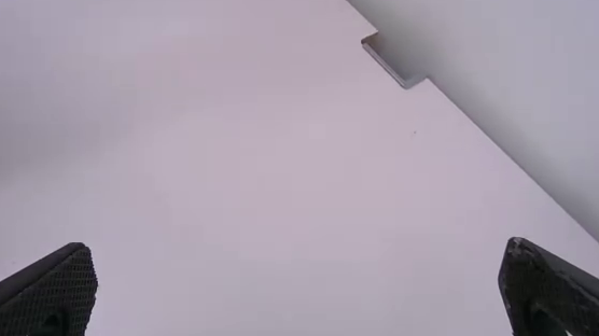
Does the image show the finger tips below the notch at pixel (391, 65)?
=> yes
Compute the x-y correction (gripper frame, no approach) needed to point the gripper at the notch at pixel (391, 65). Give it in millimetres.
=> right 94 millimetres and down 70 millimetres
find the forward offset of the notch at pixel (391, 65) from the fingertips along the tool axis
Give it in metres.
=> 0.323 metres
